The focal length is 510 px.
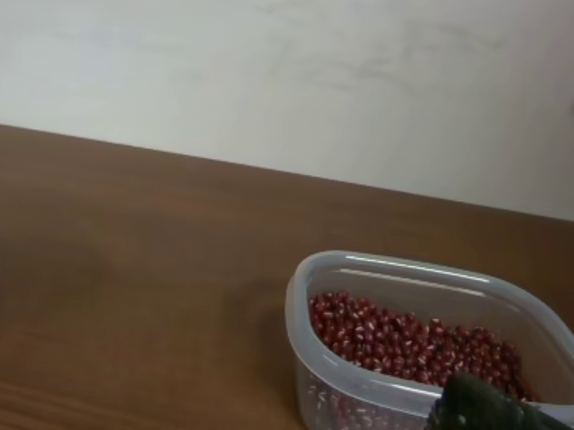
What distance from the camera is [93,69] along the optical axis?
57.1 cm

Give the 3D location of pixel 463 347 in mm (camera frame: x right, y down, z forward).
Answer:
(107, 82, 336)

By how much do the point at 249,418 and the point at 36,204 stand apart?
0.29m

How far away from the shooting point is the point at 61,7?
0.54 m

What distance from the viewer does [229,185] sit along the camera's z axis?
57.3 centimetres

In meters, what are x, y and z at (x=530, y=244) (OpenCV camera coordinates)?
(0.255, 0.031, 0.590)

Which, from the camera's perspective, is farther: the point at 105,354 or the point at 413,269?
the point at 413,269

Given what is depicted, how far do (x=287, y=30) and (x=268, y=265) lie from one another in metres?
0.27

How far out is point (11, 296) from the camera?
340mm

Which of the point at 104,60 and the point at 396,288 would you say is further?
the point at 104,60

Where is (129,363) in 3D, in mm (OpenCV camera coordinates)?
(-101, 95, 314)

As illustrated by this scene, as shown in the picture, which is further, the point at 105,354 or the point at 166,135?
the point at 166,135

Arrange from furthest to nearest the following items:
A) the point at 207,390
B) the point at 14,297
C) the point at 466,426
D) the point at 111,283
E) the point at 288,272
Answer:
the point at 288,272
the point at 111,283
the point at 14,297
the point at 207,390
the point at 466,426

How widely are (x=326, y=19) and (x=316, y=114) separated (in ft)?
0.35

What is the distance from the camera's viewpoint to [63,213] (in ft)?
1.47

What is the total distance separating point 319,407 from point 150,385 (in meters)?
0.10

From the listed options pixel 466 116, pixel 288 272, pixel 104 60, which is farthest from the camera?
pixel 466 116

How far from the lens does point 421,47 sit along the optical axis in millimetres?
572

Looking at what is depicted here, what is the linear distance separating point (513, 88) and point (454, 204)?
0.14 meters

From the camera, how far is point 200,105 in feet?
1.96

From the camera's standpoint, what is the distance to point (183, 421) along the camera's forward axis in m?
0.29

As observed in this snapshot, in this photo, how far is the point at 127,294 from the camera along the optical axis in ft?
1.22

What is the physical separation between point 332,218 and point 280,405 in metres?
0.26
